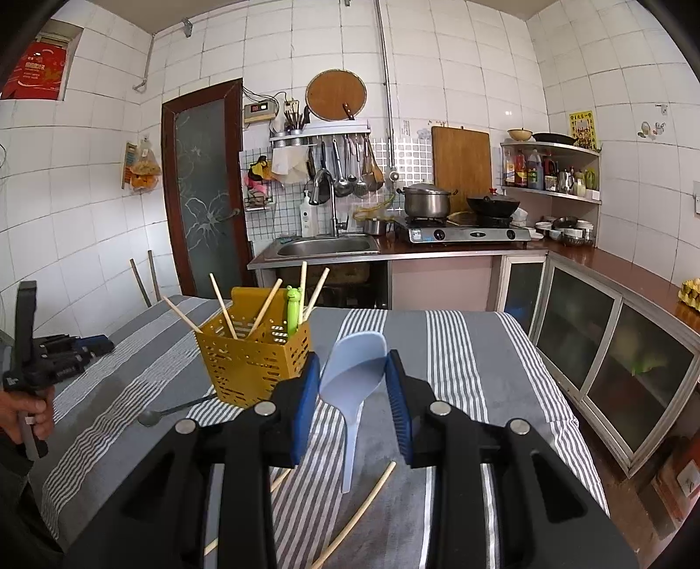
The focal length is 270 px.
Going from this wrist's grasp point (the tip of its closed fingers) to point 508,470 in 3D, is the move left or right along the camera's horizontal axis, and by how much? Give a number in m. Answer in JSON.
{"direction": "right", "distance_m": 0.040}

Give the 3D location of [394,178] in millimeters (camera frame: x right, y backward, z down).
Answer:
(259, -1495, -648)

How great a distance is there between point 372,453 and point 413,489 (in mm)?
73

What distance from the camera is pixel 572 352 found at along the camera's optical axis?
102.0 centimetres

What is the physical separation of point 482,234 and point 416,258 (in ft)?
1.281

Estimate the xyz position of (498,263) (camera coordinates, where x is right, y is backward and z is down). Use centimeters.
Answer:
(73.7, -119.7, -11.8)

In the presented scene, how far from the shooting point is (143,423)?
0.952 feet

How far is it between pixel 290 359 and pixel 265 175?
1.356m

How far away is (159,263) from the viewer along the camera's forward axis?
1.661 metres

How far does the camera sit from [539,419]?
0.884 ft

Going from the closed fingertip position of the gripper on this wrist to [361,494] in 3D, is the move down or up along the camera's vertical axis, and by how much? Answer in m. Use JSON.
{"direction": "down", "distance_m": 0.187}

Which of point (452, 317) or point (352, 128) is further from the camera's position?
point (352, 128)

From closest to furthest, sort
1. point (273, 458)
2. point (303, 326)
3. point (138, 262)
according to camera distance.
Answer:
point (273, 458)
point (303, 326)
point (138, 262)

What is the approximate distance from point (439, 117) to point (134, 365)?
6.286 ft

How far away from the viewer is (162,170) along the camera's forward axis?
4.690ft

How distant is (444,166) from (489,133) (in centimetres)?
46.8

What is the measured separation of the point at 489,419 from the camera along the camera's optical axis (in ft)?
0.979

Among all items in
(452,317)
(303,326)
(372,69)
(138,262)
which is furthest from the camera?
(138,262)

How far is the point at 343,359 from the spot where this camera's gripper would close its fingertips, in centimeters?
1.0

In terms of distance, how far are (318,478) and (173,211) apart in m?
1.939

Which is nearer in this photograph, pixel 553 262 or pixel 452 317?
pixel 452 317

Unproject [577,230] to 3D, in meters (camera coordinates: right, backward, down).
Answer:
(1.380, -1.175, -0.344)

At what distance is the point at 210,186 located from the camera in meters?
1.524

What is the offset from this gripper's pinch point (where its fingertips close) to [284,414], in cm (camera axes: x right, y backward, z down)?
(-2.2, 5.4, 0.3)

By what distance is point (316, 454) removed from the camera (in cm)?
28.3

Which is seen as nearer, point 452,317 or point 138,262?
point 452,317

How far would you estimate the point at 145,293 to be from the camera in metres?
1.515
